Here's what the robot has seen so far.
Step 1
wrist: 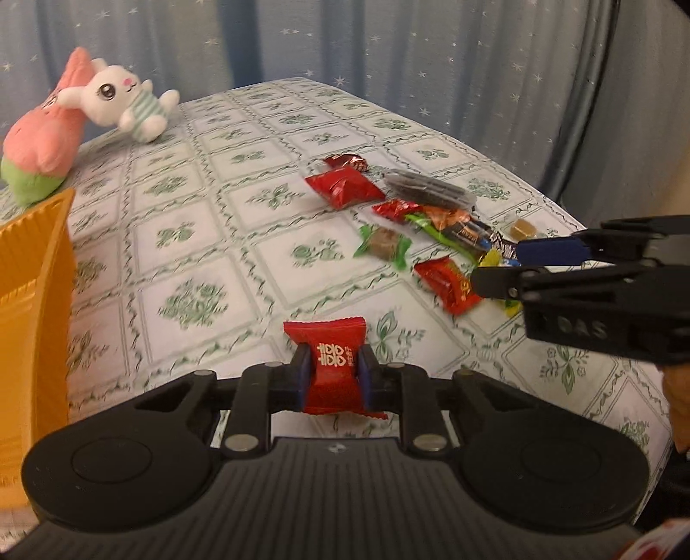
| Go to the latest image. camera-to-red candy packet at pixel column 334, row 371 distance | 137 millimetres |
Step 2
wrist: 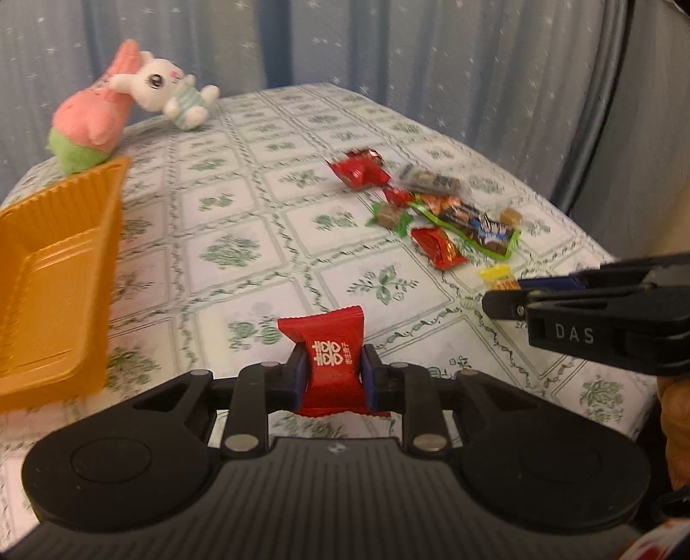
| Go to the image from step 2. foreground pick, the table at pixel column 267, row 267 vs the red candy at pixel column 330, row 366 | the red candy |
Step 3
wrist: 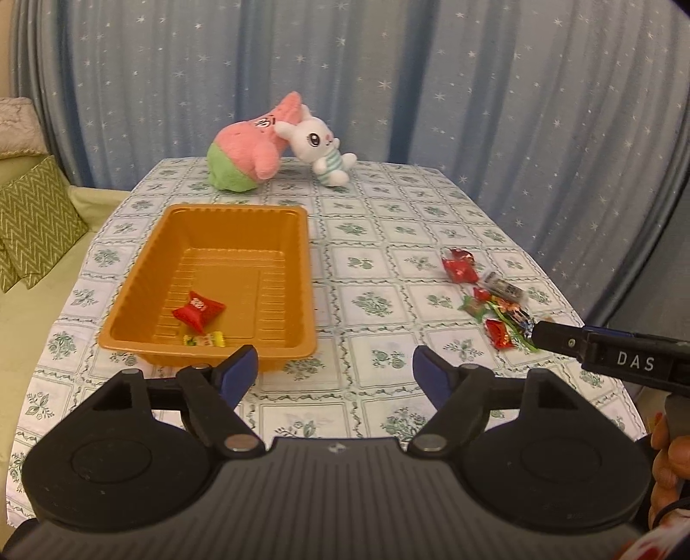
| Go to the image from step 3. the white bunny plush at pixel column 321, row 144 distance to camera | 614 millimetres |
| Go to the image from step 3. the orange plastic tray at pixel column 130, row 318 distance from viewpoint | 287 millimetres |
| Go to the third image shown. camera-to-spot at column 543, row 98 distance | 713 millimetres |
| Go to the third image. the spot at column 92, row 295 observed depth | 352 millimetres |
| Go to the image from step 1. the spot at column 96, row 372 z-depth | 168 millimetres |
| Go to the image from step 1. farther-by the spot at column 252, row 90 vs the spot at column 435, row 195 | 315 millimetres |
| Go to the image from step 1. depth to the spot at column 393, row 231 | 239 millimetres |
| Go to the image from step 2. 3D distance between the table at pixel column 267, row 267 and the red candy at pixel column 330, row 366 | 135 millimetres |
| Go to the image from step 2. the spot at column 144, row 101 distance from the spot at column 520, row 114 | 1122 millimetres |
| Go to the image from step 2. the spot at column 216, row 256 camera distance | 262 millimetres |
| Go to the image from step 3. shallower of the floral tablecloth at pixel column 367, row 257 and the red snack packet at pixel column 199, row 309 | the red snack packet |
